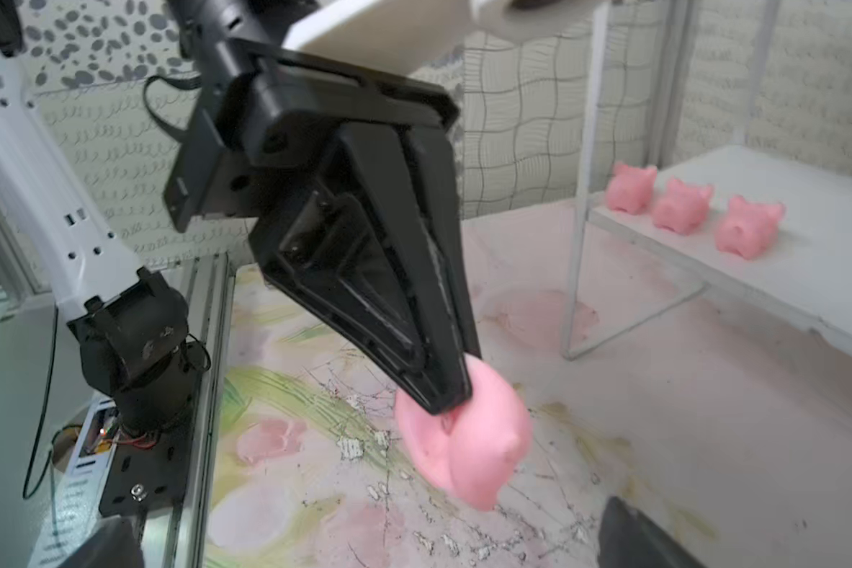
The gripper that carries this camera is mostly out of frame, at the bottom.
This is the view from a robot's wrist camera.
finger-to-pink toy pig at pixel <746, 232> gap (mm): 346
